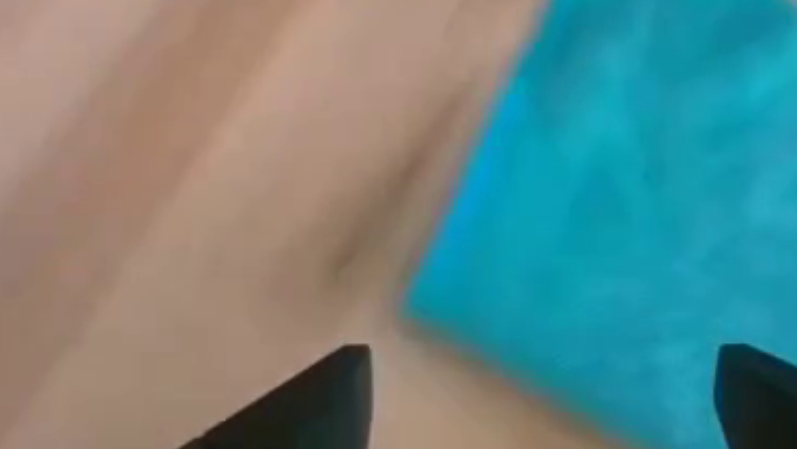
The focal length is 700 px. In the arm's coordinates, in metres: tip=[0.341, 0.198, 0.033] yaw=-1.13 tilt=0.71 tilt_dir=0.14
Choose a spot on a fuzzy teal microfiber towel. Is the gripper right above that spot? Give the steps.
Fuzzy teal microfiber towel: pixel (727, 192)
Where the gripper would land: (493, 408)
Gap right in the image ~ 0.065 m
Gap up in the image ~ 0.059 m
Image right, in the arm's axes = (cos(yaw), sin(yaw)) = (cos(-1.13), sin(-1.13)) = (0.427, -0.904)
Image up, in the arm's axes = (-sin(yaw), cos(yaw)) = (0.904, 0.427)
Move = gap right * image right + gap up * image up = 0.065 * (0.427, -0.904) + 0.059 * (0.904, 0.427) = (0.081, -0.034) m
Goal = tip + move = (0.341, 0.198) + (0.081, -0.034) = (0.422, 0.164) m
Distance to move = sqrt(0.081**2 + (-0.034)**2) = 0.088 m
Lined up (within 0.02 m)? 0.088 >= 0.02, so no
